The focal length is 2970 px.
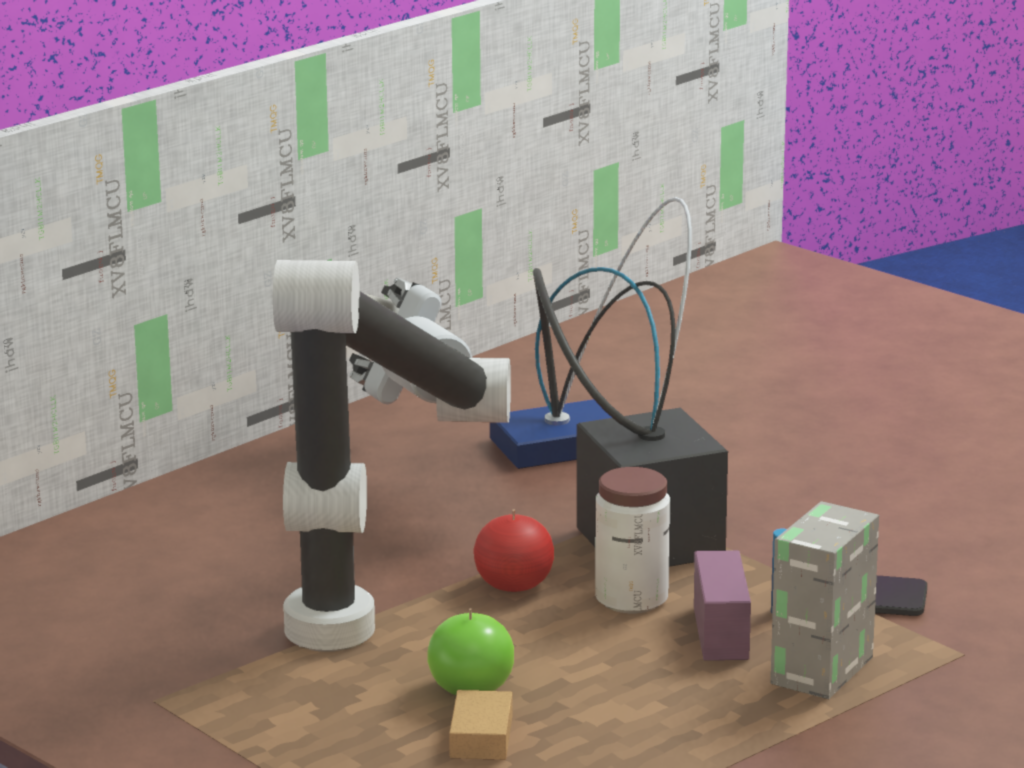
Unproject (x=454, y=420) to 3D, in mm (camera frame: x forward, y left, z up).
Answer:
(3009, 58, -37)

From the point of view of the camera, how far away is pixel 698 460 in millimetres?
2936

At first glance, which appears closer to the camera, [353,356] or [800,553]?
[800,553]

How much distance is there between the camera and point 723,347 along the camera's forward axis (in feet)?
11.554

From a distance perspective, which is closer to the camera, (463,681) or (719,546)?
(463,681)

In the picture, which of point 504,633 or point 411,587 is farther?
point 411,587

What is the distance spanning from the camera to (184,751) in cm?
263.3

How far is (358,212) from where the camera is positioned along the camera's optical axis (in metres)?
3.300

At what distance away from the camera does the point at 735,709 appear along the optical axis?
2697 mm

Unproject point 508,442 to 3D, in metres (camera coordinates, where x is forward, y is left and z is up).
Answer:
(3.209, 0.004, -0.063)

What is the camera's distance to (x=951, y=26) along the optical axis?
617.6 cm

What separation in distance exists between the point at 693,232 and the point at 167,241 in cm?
86.7

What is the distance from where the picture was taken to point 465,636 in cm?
268.6

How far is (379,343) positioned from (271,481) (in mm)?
441

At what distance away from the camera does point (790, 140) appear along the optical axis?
237.81 inches

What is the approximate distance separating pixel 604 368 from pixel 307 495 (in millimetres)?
776

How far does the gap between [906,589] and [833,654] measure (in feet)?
0.744
